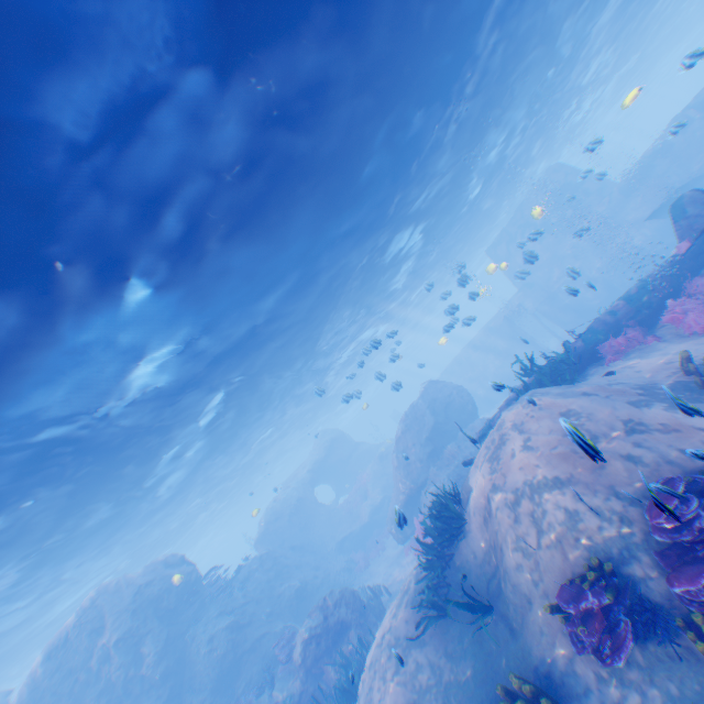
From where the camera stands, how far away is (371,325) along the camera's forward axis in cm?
3045

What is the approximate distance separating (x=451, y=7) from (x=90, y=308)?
1282 cm

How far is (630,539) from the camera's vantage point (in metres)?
5.72

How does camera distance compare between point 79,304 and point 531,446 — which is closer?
point 531,446

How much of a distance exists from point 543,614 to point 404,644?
4.40 m

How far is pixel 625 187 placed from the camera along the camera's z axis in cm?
2425

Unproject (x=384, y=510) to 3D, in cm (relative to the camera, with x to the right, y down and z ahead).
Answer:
(264, 1295, 2867)

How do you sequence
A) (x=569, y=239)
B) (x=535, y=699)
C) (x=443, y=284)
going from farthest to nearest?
1. (x=443, y=284)
2. (x=569, y=239)
3. (x=535, y=699)

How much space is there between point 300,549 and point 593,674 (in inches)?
911

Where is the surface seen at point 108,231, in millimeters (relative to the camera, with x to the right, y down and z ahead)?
(-5205, -2573, 7520)

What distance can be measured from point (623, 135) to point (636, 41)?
173ft

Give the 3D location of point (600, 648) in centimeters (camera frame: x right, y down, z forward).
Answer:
(356, 426, 506)

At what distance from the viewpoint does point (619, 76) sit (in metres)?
30.6

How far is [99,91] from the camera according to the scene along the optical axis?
18.8ft

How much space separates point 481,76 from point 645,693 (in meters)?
18.1

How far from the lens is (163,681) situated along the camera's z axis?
15.6 m

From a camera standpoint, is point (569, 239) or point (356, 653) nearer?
point (356, 653)

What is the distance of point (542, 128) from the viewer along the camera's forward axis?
2511cm

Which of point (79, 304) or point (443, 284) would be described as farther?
point (443, 284)

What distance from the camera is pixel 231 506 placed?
47.2 meters

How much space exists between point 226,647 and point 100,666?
531cm

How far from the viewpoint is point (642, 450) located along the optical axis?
6375 mm

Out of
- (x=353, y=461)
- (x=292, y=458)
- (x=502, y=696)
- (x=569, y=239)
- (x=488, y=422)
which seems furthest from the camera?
(x=292, y=458)
